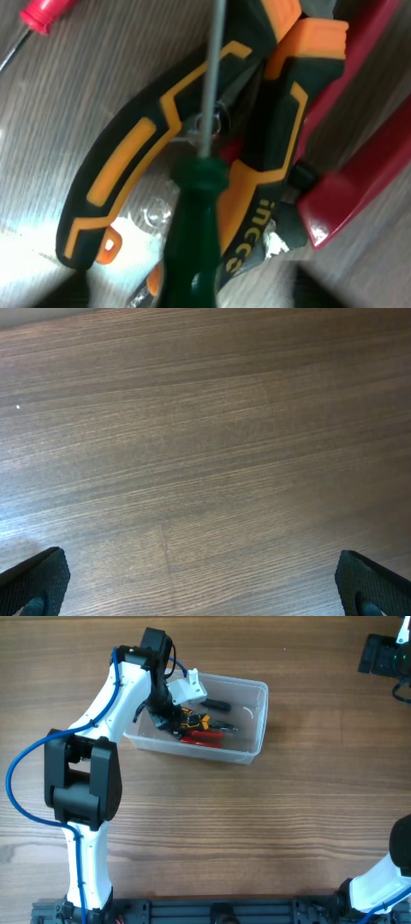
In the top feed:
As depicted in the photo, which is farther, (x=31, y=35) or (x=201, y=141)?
(x=31, y=35)

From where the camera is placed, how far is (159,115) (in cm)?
9.5

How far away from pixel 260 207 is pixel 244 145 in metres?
0.019

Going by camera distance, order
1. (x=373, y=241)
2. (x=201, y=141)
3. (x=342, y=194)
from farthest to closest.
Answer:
(x=373, y=241) > (x=342, y=194) > (x=201, y=141)

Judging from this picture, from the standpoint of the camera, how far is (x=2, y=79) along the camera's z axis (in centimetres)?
12.7

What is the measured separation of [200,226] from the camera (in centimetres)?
8.9

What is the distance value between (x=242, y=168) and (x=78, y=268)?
0.055 meters

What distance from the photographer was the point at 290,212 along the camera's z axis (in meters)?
0.127

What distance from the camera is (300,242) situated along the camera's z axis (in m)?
0.130

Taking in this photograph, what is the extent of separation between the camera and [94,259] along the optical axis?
102 mm

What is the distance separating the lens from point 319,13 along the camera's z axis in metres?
0.101

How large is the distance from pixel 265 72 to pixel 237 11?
0.020 meters

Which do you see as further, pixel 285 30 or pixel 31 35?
pixel 31 35

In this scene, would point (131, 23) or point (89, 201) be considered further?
point (131, 23)

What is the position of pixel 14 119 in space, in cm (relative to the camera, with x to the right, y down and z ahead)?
(-7.2, -1.3, 13.1)

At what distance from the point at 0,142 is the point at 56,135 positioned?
22mm

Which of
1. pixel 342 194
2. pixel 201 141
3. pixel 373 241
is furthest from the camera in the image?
pixel 373 241

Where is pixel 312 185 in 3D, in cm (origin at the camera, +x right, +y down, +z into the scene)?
(3.7, 1.1, 12.7)

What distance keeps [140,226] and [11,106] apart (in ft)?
0.221

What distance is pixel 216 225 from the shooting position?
92 mm

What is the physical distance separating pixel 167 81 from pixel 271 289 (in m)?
0.104

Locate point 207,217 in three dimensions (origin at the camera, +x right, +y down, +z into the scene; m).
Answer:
(0.000, 0.016, 0.090)

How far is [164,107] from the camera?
0.095m
